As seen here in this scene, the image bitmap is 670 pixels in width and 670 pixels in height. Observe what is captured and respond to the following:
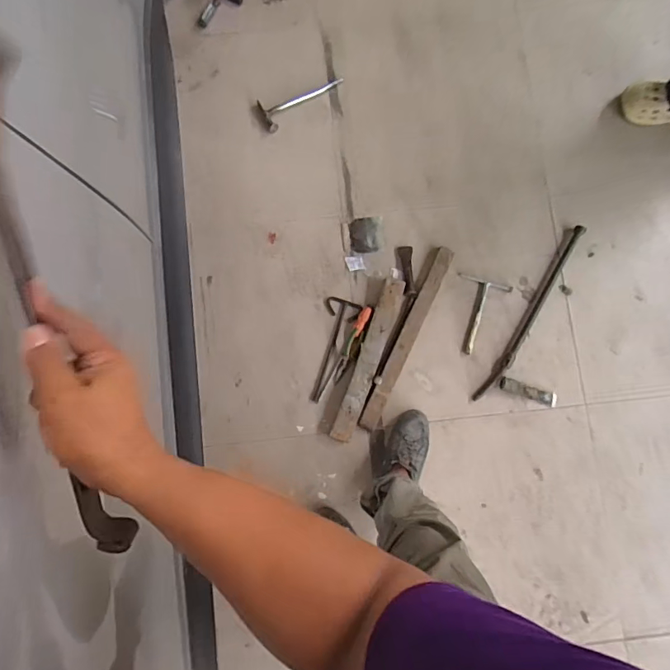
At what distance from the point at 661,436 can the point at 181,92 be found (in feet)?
5.221

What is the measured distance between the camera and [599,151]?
4.095 feet

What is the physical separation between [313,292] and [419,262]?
0.300m

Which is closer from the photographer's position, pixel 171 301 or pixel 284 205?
pixel 171 301

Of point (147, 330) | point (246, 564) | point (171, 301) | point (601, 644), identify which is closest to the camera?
point (246, 564)

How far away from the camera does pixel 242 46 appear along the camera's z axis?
134.1cm

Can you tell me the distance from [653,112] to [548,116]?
271mm

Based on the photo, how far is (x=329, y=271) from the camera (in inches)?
50.20

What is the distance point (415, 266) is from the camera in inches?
49.70

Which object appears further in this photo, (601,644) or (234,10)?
(234,10)

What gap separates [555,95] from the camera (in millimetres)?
1271

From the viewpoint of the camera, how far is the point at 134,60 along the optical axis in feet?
2.799

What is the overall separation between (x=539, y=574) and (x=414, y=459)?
1.414 ft

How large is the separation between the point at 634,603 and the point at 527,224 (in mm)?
1025

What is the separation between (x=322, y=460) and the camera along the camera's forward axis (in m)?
1.208

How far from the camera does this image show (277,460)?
3.973 ft

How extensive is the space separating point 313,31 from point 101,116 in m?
0.851

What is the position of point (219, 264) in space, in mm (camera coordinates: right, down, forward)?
(-316, -192, 1261)

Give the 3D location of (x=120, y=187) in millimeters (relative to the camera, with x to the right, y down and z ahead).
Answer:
(-350, -241, 758)

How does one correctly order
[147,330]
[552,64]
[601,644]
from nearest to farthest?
1. [147,330]
2. [601,644]
3. [552,64]

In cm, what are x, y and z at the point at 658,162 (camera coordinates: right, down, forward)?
(85.3, -45.4, 122.4)

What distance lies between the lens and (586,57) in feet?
4.196

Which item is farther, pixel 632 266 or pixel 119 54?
pixel 632 266
